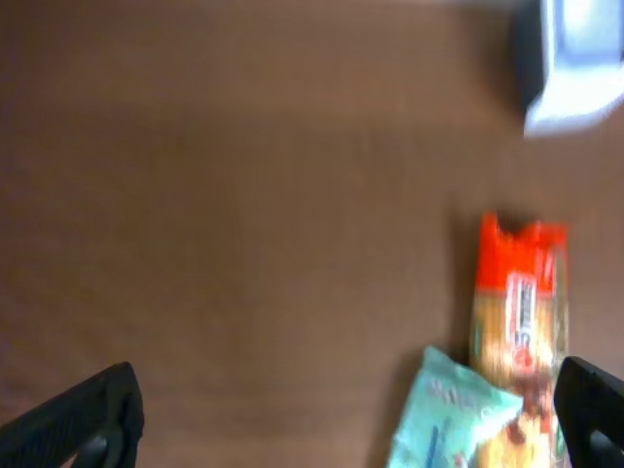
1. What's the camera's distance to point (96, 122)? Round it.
37 centimeters
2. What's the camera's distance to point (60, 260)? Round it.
35 centimeters
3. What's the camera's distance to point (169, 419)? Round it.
34 centimeters
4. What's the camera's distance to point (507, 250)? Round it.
34 centimeters
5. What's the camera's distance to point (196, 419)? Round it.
34 centimeters
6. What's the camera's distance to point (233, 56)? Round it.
39 centimeters
